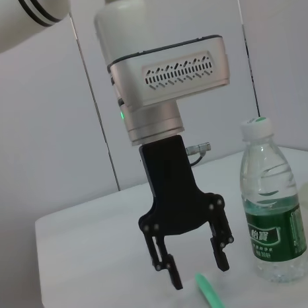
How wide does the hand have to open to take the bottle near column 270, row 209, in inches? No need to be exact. roughly 2 inches
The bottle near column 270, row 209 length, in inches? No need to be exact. roughly 7 inches
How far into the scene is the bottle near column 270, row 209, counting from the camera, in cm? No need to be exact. roughly 42 centimeters
